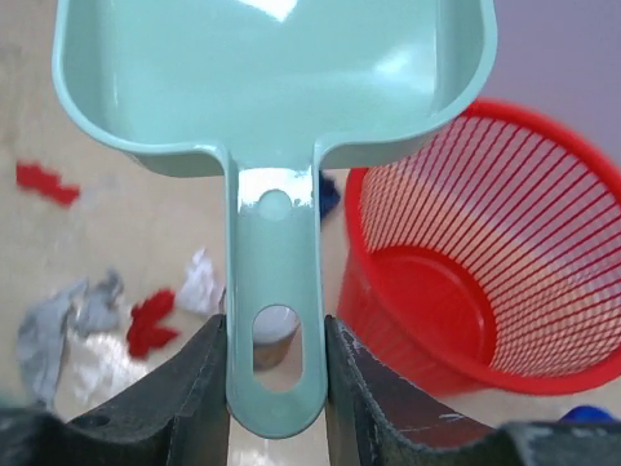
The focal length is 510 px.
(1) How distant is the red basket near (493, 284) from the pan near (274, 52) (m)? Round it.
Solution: 0.47 m
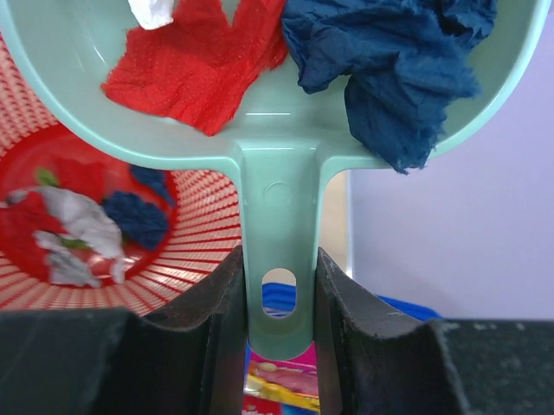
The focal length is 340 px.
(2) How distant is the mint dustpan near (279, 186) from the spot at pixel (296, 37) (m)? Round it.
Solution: 0.05 m
